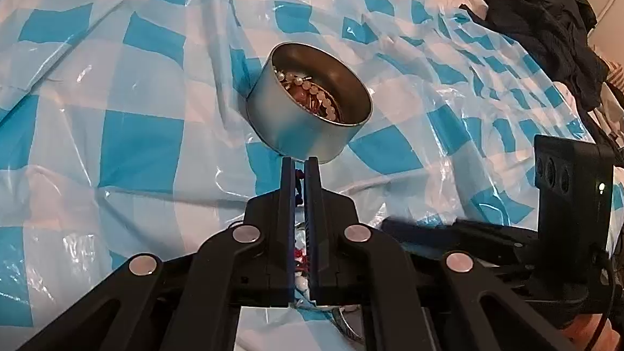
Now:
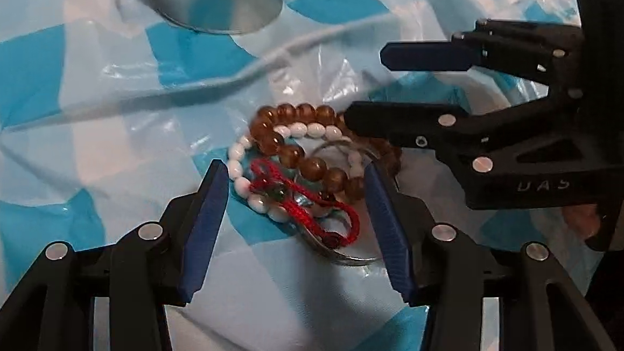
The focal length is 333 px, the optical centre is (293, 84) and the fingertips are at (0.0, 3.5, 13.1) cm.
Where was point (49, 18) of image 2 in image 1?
[167, 109]
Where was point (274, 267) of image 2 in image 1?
[320, 338]
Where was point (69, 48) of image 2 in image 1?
[184, 145]
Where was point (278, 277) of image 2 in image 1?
[321, 344]
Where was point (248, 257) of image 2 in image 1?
[303, 329]
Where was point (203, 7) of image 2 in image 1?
[290, 139]
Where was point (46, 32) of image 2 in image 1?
[163, 121]
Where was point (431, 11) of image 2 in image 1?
[452, 172]
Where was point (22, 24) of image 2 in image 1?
[141, 103]
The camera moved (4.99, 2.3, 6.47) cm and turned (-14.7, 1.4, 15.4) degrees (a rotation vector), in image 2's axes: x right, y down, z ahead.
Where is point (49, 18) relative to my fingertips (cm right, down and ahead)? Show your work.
In image 1: (167, 109)
Lens distortion: too large to triangulate
Estimated depth ≈ 15.2 cm
Right of the camera ≈ -14.2 cm
Down from the camera ≈ -3.8 cm
From the fingertips = (right, down, depth) - fingertips = (-14.2, -3.8, 15.2) - (0.0, 3.5, 13.1) = (-14.2, -7.3, 2.1) cm
Would the fingertips close on that exact spot? no
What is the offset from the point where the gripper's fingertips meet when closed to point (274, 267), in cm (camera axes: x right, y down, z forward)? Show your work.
In image 1: (320, 338)
Lens distortion: too large to triangulate
Estimated depth ≈ 11.6 cm
Right of the camera ≈ -0.7 cm
Down from the camera ≈ 7.1 cm
From the fingertips = (right, down, depth) - fingertips = (-0.7, 7.1, 11.6) - (0.0, 3.5, 13.1) = (-0.7, 3.6, -1.5) cm
Would the fingertips close on that exact spot? no
